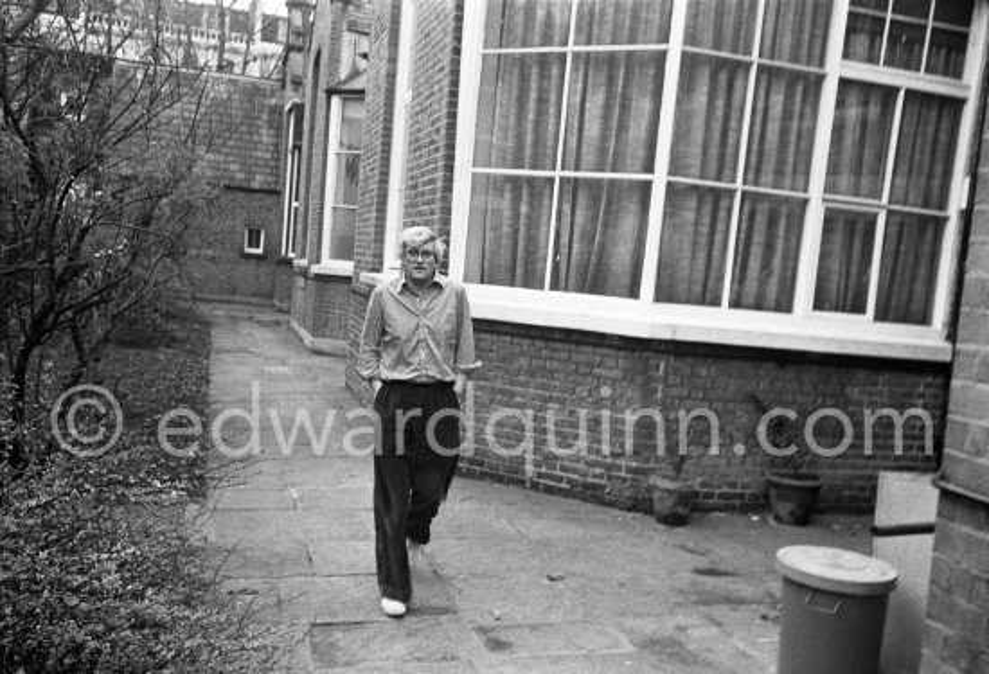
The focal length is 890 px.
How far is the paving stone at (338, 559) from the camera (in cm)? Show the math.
Endpoints: (310, 558), (375, 556)
Physical span ≈ 39.0 cm
Apparent span = √((375 − 310)² + (558 − 556)²) = 65 px
Distance = focal length × physical span / apparent span = 890 × 39.0 / 65 = 534.0 cm
